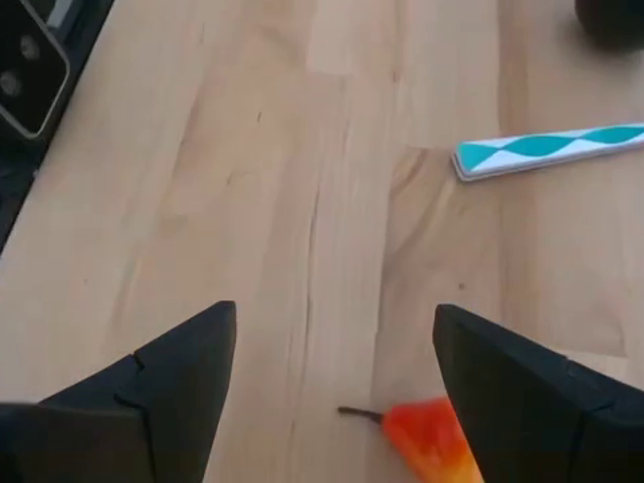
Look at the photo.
nearer of the stem seen at (364, 413) and the point at (216, 388) - The point at (216, 388).
depth at the point at (177, 126) - 19 centimeters.
range to the point at (46, 269) - 16 centimeters.
depth margin the point at (130, 191) over the point at (213, 420) - 9 centimeters.
the point at (125, 307) z distance from camera - 16 centimeters.
